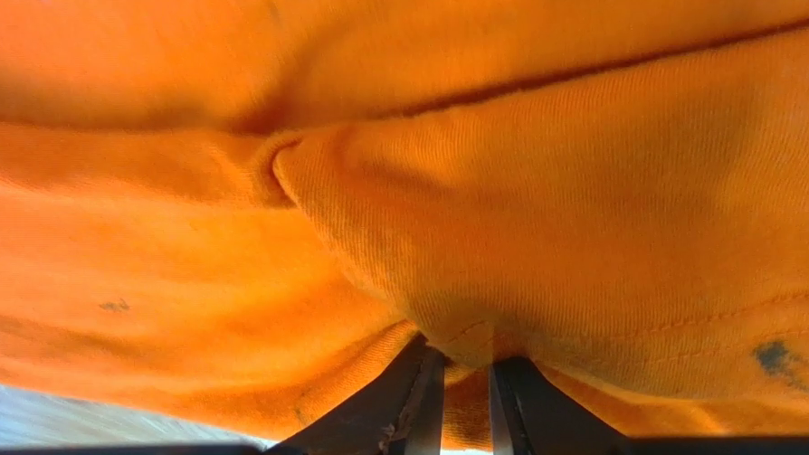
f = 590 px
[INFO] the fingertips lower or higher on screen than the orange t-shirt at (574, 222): lower
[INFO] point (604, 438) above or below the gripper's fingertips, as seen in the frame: below
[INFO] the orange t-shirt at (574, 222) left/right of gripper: right
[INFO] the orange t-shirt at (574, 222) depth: 4.8 in
